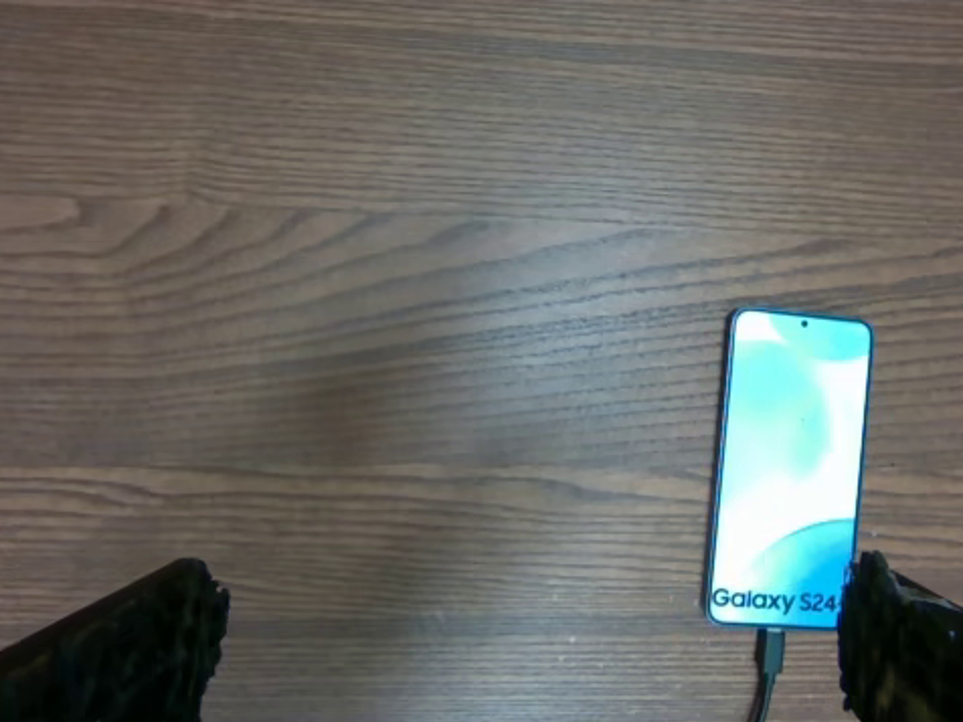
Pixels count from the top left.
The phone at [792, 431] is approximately 0.07 m in width.
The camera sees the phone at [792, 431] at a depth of 0.33 m.
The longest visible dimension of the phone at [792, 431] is 0.16 m.
